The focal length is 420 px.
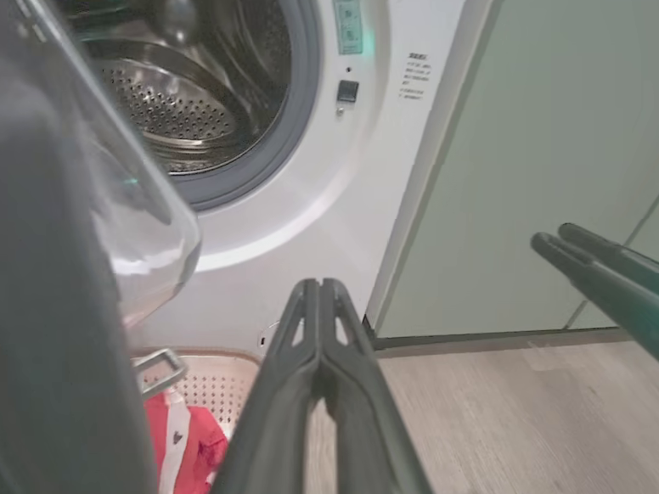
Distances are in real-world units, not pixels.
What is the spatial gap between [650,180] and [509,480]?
0.521m

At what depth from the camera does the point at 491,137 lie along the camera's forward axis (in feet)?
1.710

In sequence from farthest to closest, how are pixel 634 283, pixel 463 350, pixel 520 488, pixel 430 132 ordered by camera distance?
1. pixel 463 350
2. pixel 520 488
3. pixel 430 132
4. pixel 634 283

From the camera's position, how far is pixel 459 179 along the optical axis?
0.551 m

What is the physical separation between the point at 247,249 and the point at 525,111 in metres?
0.392

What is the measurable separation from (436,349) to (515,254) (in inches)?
11.23

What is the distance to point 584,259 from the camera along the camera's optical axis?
0.200 metres

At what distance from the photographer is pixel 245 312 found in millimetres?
623

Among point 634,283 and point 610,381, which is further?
point 610,381

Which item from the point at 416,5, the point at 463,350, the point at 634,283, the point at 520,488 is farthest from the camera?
the point at 463,350

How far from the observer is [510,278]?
2.329ft

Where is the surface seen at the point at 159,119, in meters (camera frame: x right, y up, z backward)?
(-0.327, 0.245, -0.796)

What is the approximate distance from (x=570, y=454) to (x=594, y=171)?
1.593 ft

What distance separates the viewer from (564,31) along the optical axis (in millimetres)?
453

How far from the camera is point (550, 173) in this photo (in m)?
0.581

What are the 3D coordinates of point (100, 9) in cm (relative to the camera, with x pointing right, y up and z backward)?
(-38.4, 39.9, -68.4)

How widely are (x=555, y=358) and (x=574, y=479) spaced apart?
28.5 cm

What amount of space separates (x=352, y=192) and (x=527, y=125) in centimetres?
23.6

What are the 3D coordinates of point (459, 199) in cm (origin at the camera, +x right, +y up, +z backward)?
(17.6, 6.5, -57.4)

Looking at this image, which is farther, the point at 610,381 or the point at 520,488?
the point at 610,381

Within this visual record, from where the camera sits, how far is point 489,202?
1.930ft

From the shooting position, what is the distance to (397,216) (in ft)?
2.003

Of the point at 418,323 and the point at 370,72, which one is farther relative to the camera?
the point at 418,323
